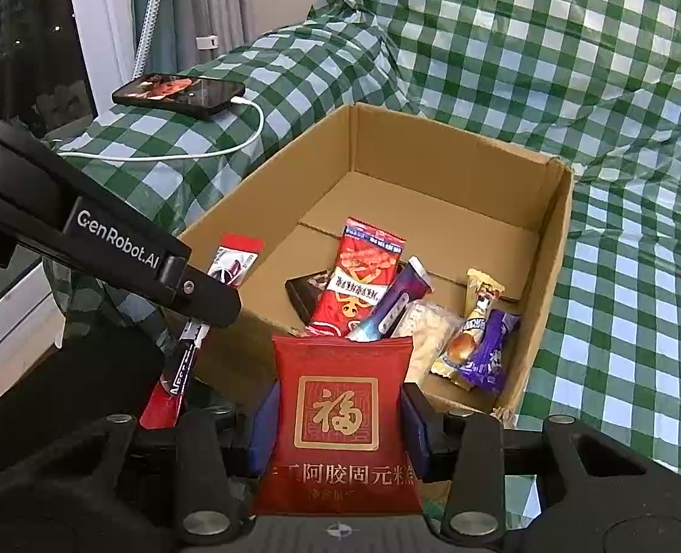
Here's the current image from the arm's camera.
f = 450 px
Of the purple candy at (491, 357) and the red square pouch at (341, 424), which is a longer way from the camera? Between the purple candy at (491, 357) and the red square pouch at (341, 424), the object deeper in the scene is the purple candy.
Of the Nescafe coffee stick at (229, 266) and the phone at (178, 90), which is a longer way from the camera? Between the Nescafe coffee stick at (229, 266) and the phone at (178, 90), the object deeper in the scene is the phone.
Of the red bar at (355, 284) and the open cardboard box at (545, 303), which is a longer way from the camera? Between the red bar at (355, 284) and the open cardboard box at (545, 303), the object deeper in the scene is the red bar.
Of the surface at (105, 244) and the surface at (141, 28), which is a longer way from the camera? Between the surface at (105, 244) and the surface at (141, 28), the object deeper in the scene is the surface at (141, 28).
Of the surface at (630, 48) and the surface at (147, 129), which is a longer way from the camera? Between the surface at (630, 48) and the surface at (147, 129), the object deeper in the scene is the surface at (630, 48).
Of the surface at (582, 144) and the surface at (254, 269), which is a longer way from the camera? Between the surface at (582, 144) and the surface at (254, 269), the object deeper in the scene is the surface at (582, 144).
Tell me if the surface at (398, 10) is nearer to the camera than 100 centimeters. Yes
